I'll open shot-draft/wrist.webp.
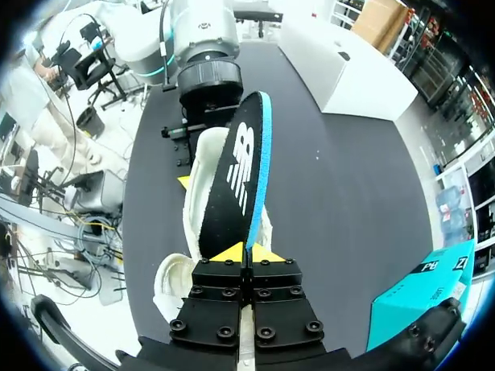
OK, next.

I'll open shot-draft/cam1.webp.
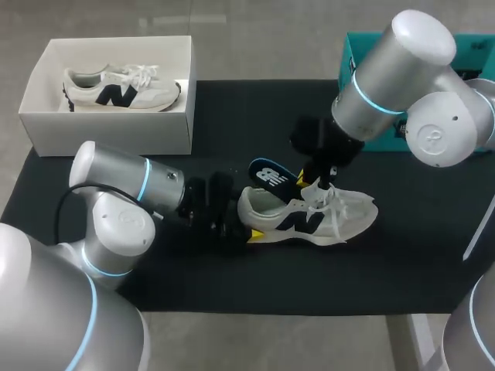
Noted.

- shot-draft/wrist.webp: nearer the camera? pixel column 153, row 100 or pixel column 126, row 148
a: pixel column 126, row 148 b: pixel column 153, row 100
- b
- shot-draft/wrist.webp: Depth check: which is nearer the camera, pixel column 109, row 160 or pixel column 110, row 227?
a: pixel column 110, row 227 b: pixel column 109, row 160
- a
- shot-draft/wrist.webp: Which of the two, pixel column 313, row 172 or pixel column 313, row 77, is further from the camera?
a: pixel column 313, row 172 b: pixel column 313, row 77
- b
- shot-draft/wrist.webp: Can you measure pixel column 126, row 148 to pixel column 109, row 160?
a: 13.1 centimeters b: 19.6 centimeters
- b
